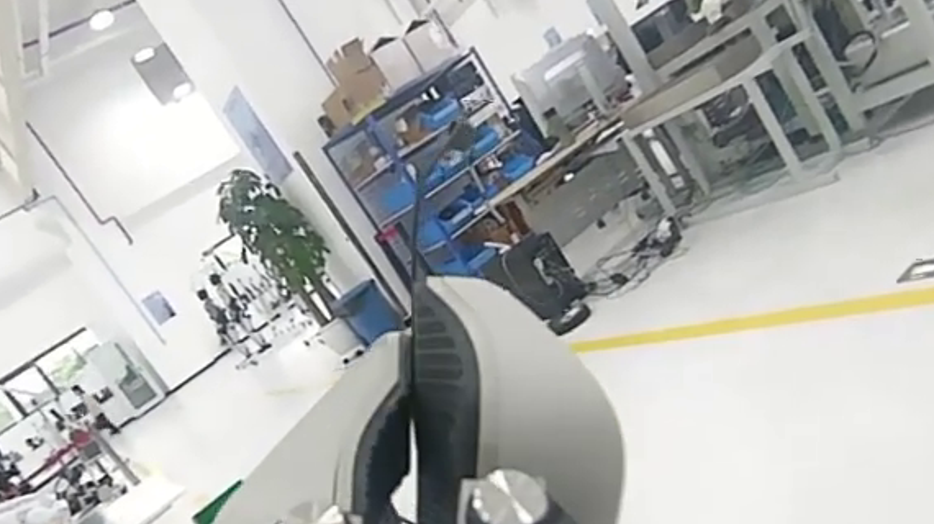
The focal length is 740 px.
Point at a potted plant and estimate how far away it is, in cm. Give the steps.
Location: (254, 212)
Opposite edges: (223, 182), (326, 285)
Size in the image = sqrt((326 - 223)^2 + (285 - 182)^2) = 146 px
Actual size ≈ 106.2 cm
Depth = focal length * actual size / size in the image = 740 * 106.2 / 146 = 538.3 cm
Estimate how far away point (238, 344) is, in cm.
599.2
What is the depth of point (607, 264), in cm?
414.6
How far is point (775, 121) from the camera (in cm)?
346.2
